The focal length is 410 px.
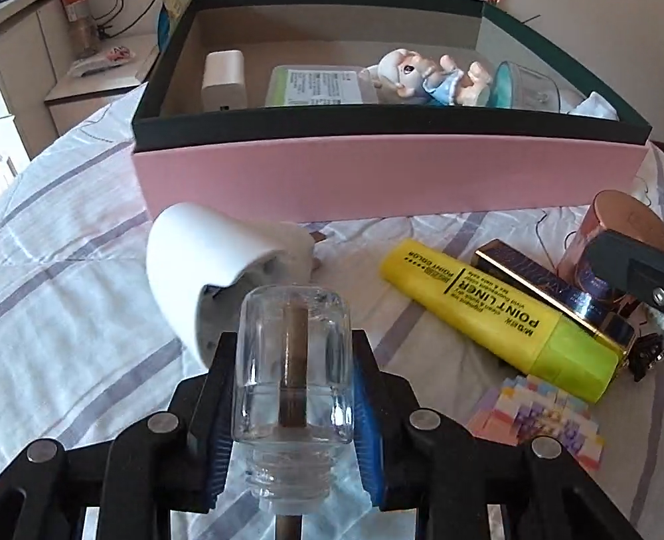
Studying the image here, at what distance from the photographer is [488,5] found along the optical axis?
0.310m

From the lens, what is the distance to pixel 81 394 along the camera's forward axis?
0.391ft

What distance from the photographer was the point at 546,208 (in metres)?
0.205

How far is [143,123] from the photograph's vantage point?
135 mm

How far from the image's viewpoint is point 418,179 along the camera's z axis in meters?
0.176

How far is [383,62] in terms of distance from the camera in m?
0.227

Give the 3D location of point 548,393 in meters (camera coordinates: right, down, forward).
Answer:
(0.071, 0.041, 0.116)

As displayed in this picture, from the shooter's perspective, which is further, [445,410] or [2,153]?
[2,153]

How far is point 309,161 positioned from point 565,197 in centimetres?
14.9

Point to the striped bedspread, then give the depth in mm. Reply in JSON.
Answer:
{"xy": [46, 307], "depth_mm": 138}

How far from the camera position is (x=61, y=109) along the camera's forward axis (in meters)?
0.844

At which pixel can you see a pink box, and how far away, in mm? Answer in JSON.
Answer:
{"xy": [391, 180], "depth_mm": 174}

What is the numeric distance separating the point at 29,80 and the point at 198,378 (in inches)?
42.11

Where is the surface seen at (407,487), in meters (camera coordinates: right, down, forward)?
(0.015, 0.040, 0.068)

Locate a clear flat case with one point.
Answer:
(318,86)

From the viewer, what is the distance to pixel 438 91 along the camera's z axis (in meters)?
0.212

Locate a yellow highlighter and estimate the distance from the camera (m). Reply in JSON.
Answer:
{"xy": [497, 317], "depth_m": 0.137}

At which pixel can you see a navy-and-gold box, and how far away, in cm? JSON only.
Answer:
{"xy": [550, 293], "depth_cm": 14.3}

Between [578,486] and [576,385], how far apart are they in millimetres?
68

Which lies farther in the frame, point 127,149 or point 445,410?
point 127,149

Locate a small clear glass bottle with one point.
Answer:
[293, 366]

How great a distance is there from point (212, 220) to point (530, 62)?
0.966 ft

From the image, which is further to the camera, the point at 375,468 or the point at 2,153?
the point at 2,153
